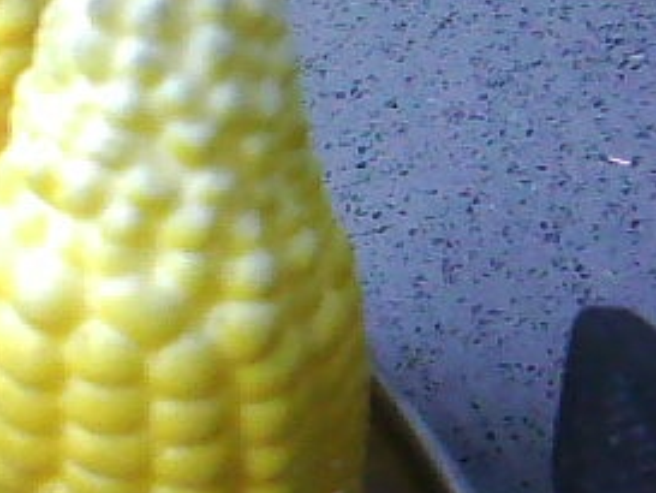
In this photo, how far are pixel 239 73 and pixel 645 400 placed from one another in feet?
0.146

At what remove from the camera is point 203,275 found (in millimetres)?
96

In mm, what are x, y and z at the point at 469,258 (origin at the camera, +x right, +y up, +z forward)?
(37, -3, 319)

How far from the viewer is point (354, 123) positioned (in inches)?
13.75

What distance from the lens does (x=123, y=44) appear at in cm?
9.2

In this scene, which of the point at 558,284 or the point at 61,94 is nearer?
the point at 61,94

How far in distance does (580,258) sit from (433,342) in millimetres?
43

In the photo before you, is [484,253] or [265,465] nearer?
[265,465]

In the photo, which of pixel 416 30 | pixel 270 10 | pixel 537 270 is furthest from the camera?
pixel 416 30

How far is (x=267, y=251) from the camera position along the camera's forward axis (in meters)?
0.098

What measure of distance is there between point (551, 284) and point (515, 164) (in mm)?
37

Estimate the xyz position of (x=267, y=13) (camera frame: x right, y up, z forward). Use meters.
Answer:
(-0.005, 0.018, 0.091)

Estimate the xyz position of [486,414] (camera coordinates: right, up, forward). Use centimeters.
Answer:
(3.8, -4.0, 29.9)

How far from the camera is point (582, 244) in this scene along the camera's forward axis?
31.3 cm

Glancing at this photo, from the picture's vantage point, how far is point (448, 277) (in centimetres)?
31.8

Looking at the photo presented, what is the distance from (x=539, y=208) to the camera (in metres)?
0.321

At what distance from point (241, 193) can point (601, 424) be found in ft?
0.140

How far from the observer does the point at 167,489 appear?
103 millimetres

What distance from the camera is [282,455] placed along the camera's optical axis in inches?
4.16

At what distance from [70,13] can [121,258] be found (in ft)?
0.066

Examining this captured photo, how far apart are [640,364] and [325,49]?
0.883 feet

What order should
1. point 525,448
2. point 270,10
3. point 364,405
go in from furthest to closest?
1. point 525,448
2. point 364,405
3. point 270,10
